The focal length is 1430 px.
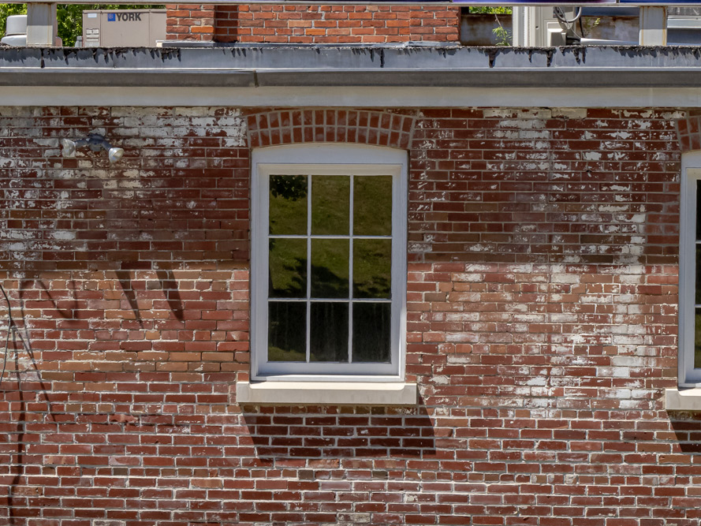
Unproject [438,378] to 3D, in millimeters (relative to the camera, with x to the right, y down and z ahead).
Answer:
(648, 840, 10532)

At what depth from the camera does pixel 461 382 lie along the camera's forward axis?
10492 mm

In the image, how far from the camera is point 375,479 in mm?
10645

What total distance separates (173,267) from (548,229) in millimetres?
2770

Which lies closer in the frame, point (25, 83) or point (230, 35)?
point (25, 83)

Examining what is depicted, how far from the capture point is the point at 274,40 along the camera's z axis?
14.7 metres

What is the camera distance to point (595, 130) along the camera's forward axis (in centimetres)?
1015

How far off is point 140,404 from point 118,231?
1.28 metres

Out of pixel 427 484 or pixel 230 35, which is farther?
pixel 230 35

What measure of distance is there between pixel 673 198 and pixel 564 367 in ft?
4.78

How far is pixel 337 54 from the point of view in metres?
10.4

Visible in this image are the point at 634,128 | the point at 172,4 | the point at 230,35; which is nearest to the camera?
the point at 634,128

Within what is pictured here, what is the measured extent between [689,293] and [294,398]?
2.95 meters

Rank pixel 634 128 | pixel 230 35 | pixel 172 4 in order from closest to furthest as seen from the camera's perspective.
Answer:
pixel 634 128 < pixel 172 4 < pixel 230 35

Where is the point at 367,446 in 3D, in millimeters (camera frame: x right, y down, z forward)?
(142, 1328, 10646)

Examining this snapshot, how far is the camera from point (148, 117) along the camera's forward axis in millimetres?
10823

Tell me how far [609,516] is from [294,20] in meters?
6.40

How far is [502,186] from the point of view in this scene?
33.9ft

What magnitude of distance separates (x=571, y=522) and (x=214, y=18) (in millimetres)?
6722

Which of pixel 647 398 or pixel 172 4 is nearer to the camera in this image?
pixel 647 398

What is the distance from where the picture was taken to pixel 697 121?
9968mm

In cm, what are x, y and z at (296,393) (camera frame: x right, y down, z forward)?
(-37, 93, 1062)

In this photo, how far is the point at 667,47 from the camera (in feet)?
32.4
